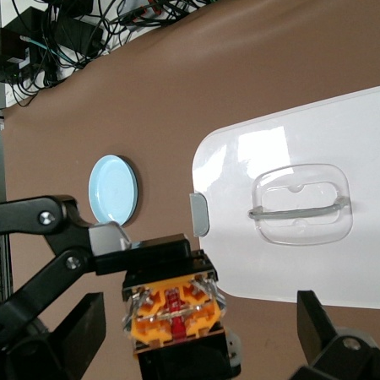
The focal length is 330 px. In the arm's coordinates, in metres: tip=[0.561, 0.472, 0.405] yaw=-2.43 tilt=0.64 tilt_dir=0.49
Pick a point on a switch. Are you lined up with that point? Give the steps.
Switch: at (173, 309)
Going straight down, the gripper lands at: (343, 233)
Gap right in the image ≈ 0.022 m (as if seen from straight overhead; perspective puts the point's pixel left of the landing spot)
Gap up in the image ≈ 0.012 m (as if seen from straight overhead; perspective puts the point's pixel below the landing spot)
Image right, in the arm's axes = (cos(yaw), sin(yaw)) = (cos(-2.43), sin(-2.43)) = (-0.757, -0.653)
Image up, in the arm's axes = (-sin(yaw), cos(yaw)) = (0.653, -0.757)
Move = gap right · image right + gap up · image up = 0.022 · (-0.757, -0.653) + 0.012 · (0.653, -0.757) = (-0.009, -0.023) m
New position = tip + move = (0.561, 0.472) + (-0.009, -0.023) = (0.552, 0.449) m
Length of the move = √((-0.009)² + (-0.023)²) = 0.025 m
Lined up (within 0.02 m)? 0.025 ≥ 0.02, so no
